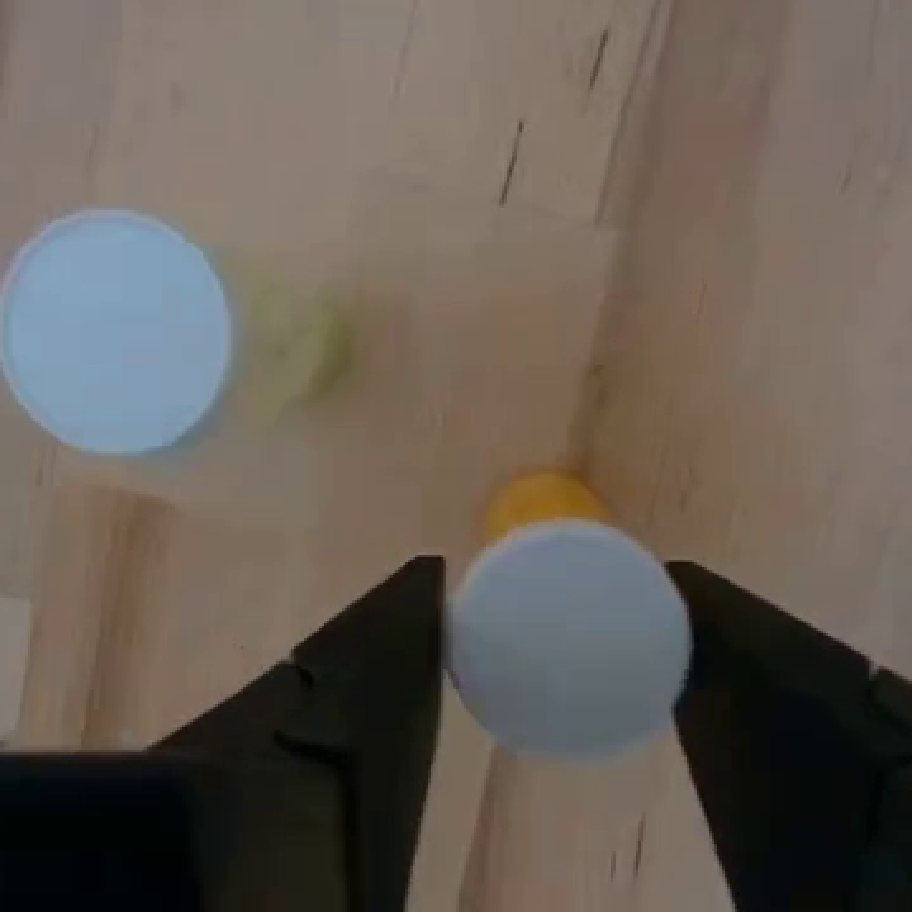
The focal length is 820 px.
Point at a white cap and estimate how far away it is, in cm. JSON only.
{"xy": [112, 300], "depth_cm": 8.6}
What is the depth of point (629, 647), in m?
0.087
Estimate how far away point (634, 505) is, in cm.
14.7
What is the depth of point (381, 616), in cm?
8.6
